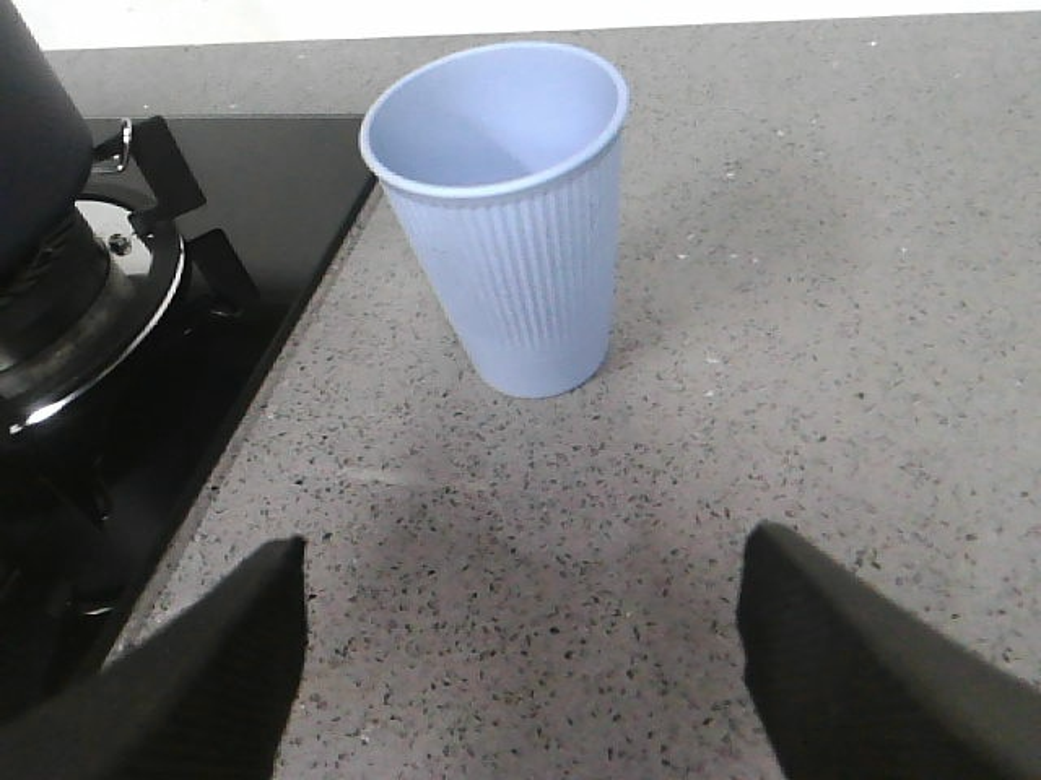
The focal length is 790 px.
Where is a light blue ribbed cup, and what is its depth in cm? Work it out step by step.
Pixel: (493, 147)
Edge pixels: (458, 52), (609, 340)
Apparent size = √((609 − 458)² + (340 − 52)²) = 325 px
Real size ≈ 11.4 cm
Depth = focal length × real size ÷ apparent size = 790 × 11.4 ÷ 325 = 27.7 cm
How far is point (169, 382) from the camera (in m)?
0.335
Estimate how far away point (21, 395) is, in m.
0.330
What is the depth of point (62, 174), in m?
0.321
